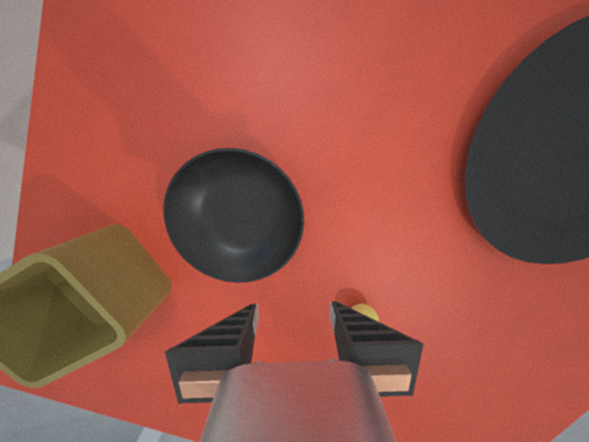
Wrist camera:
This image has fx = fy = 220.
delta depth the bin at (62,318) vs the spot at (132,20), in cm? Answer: by 7.0 centimeters
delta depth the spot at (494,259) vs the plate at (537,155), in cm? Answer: by 4.1 centimeters
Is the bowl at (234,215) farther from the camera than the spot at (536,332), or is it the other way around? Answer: The spot at (536,332) is more distant.
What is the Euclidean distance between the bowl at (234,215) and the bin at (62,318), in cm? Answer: I get 26.5 centimeters.
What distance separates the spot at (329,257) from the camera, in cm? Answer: The depth is 28.3 centimeters.
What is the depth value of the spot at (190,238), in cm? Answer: Close to 25.4 centimeters.
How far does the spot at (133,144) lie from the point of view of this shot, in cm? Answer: It's 24.1 centimeters away.
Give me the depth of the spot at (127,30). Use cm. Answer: Around 21.2 centimeters.
